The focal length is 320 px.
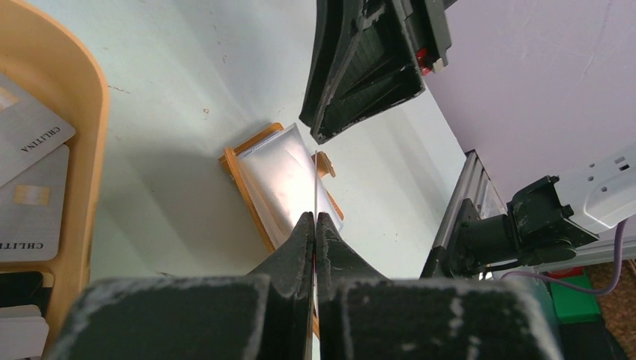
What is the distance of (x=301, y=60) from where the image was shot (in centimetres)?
34.3

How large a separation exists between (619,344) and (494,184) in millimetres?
378

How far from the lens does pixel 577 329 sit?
2.162 feet

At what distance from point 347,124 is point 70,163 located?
16.1cm

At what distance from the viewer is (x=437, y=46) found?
194mm

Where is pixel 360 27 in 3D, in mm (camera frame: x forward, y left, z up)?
(176, -22, 84)

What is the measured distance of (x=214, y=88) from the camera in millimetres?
242

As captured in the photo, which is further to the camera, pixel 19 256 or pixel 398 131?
pixel 398 131

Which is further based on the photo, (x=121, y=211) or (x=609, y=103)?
(x=609, y=103)

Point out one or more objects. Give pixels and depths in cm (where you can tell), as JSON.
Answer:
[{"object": "metal frame rail", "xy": [454, 208], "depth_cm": 50.4}, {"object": "credit card", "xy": [316, 189]}, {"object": "oval orange rimmed tray", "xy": [82, 135], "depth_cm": 15.4}, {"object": "open holder", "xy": [274, 176], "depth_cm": 22.1}]

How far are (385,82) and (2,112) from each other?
20.1 centimetres

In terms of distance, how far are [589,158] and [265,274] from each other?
77.2 centimetres

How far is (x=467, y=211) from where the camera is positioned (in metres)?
0.516

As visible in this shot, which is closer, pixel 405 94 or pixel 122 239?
pixel 122 239

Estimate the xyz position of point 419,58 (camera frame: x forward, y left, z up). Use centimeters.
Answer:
(20.2, -6.3, 7.7)

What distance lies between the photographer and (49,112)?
0.149 m

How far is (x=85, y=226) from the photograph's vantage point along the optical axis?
118 millimetres

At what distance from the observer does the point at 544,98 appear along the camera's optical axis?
0.618m
